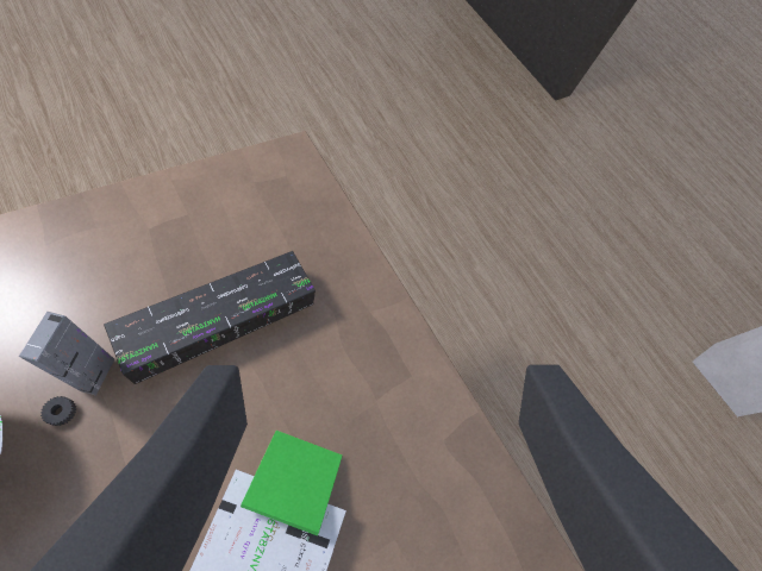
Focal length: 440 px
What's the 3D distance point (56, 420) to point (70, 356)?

3.4 in

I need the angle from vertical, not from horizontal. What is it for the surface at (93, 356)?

0°

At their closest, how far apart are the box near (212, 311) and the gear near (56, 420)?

2.1 in

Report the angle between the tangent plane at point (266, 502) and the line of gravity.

63°

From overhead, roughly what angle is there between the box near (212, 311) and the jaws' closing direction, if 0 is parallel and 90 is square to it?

31°

